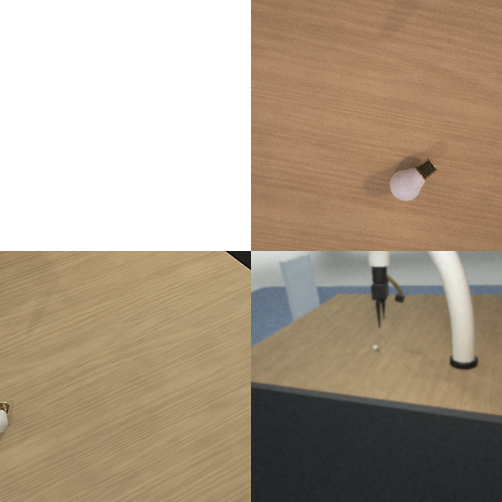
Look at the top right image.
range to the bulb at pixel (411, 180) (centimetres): 18
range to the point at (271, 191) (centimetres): 19
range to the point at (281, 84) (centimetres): 17
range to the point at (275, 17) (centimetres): 15
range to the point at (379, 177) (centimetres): 20
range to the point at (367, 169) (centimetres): 19
